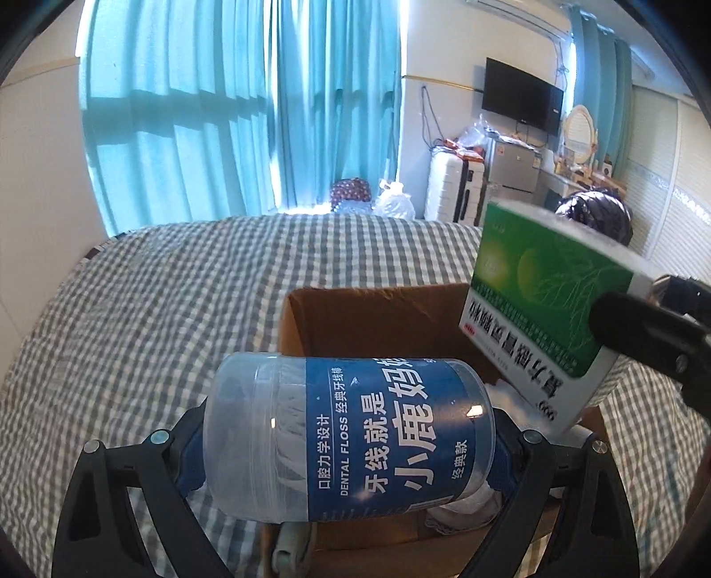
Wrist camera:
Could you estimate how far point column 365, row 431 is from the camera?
6.6 centimeters
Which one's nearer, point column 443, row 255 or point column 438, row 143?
point column 443, row 255
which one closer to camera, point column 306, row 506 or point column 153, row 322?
point column 306, row 506
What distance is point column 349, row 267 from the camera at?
36.0 centimeters
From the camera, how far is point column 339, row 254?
37.8 centimeters
